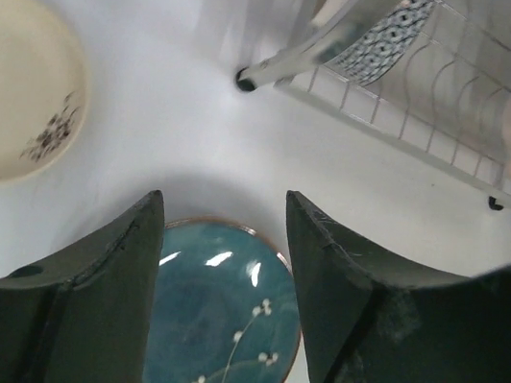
**Question:** In standard image coordinates, is the x value of the cream plate located at x=3, y=100 less than half the image width?
**Answer:** Yes

**Question:** Panning which way, left or right, would bring the cream plate located at x=3, y=100 through the centre of the view before it exits?
**Answer:** Left

